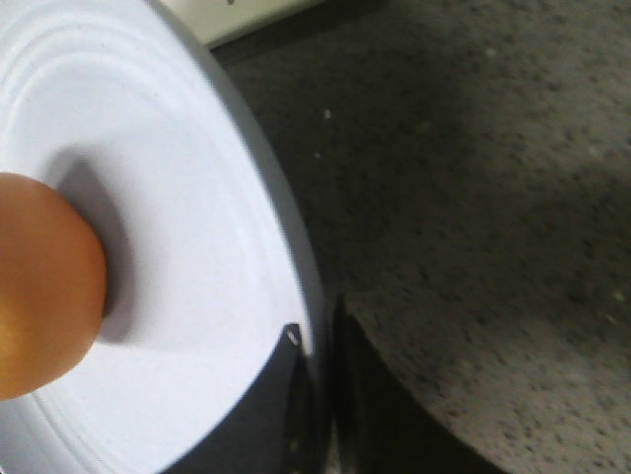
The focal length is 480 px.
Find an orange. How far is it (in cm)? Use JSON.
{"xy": [51, 252], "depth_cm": 14.9}
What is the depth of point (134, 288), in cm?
16.7
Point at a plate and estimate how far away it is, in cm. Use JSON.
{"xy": [121, 114], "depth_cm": 15.2}
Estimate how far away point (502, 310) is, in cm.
16.4
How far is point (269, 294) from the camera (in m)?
0.137
